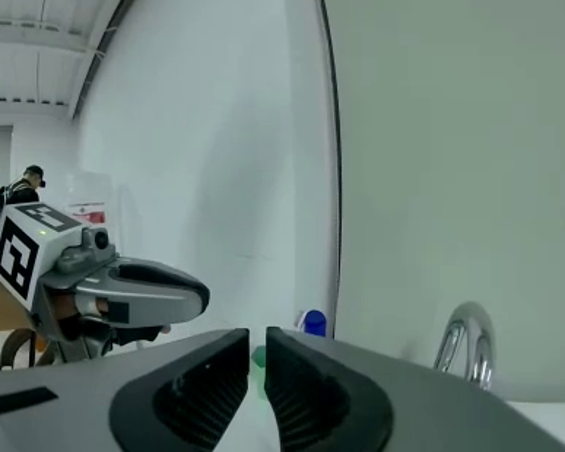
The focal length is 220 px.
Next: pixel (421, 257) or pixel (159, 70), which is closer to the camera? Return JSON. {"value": "pixel (421, 257)"}
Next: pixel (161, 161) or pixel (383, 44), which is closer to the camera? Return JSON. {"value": "pixel (383, 44)"}
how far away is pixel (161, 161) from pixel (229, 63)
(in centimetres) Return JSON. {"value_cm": 42.2}
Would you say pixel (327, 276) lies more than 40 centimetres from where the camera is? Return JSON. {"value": true}
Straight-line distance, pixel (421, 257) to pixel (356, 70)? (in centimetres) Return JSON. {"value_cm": 44.5}
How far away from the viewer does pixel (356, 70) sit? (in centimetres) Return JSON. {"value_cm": 45.2}
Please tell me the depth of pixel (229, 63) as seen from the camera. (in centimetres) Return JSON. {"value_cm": 46.3}
